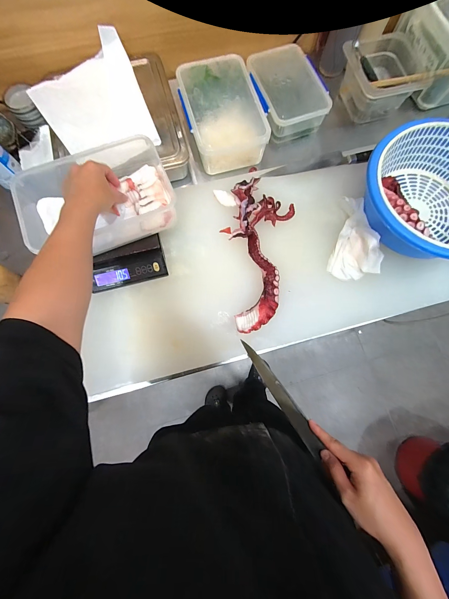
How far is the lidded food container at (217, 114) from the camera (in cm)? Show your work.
Opposite edges: (209, 58), (242, 168)
Real span ~ 26.5 cm
Span in pixels = sqrt((242 - 209)**2 + (168 - 58)**2) = 115 px
Focal length ~ 240 px
Distance from the camera = focal length * real span / span in pixels = 240 * 26.5 / 115 = 55.3 cm
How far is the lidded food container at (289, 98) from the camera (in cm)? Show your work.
Opposite edges: (276, 47), (308, 134)
Real span ~ 22.2 cm
Span in pixels = sqrt((308 - 276)**2 + (134 - 47)**2) = 93 px
Distance from the camera = focal length * real span / span in pixels = 240 * 22.2 / 93 = 57.3 cm
